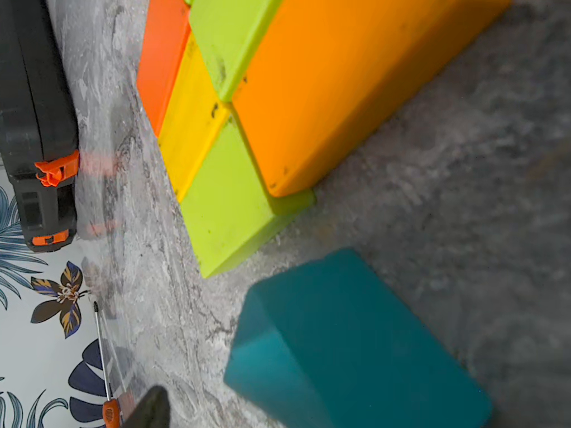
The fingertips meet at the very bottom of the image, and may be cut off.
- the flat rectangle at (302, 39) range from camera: 7 cm
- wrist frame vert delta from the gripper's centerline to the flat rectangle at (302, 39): up 8 cm
